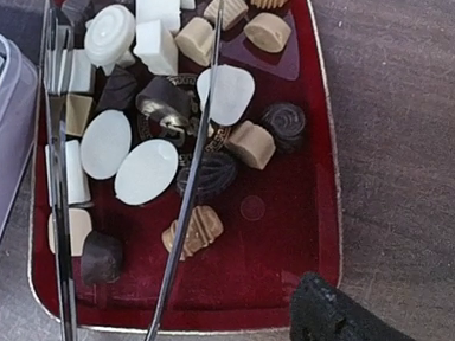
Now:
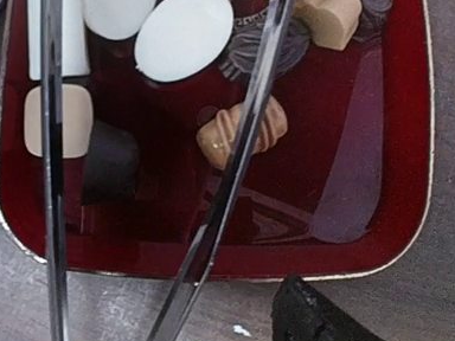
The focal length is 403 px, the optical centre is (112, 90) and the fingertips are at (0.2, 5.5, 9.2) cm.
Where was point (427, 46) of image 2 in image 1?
[332, 156]
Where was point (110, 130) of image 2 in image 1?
[97, 239]
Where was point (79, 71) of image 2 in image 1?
[81, 200]
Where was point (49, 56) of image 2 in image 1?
[59, 190]
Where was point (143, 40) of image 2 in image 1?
[120, 178]
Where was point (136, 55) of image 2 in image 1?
[116, 188]
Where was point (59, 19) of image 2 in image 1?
[64, 166]
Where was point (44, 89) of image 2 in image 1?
[54, 215]
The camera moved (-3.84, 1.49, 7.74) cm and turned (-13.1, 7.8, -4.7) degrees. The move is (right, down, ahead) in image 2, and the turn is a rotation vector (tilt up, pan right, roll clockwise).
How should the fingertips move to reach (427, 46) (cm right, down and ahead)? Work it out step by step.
Same point in image 1: (332, 156)
Lens distortion: too large to triangulate
Depth by eye ~ 12.5 cm
Right of the camera ~ 12.5 cm
Down from the camera ~ -1.7 cm
Offset = (right, down, depth) - fingertips = (12.5, -1.7, 12.5) - (0.2, 5.5, 9.2) = (12.3, -7.2, 3.3) cm
Would closing now pinch that exact spot? no
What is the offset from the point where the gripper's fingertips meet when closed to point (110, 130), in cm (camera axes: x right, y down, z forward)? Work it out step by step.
Same point in image 1: (97, 239)
Lens distortion: small
Corrected for the turn = (97, 239) rotated by (13.1, -7.8, 4.7) degrees = (36, 138)
Disparity in x = 36 - 110 = -74 px
Pixels from centre = 36 - 112 = -76 px
Depth = (focal length * move right - pixels from centre * move ahead) / disparity = (403 * (-3.84) - (-76) * 7.74) / (-74) = (-1547.52 - (-588.24)) / (-74) = -959.28 / (-74) = 13.0 cm
Right of the camera = (x - centre x) * depth / focal length = (110 - 112) * 13.0 / 403 = -0.1 cm
Down from the camera = (y - centre y) * depth / focal length = (130 - 90) * 13.0 / 403 = 1.3 cm
Offset = (right, down, depth) - fingertips = (-0.1, 1.3, 13.0) - (0.2, 5.5, 9.2) = (-0.3, -4.2, 3.8) cm
Would closing now pinch that exact spot? no
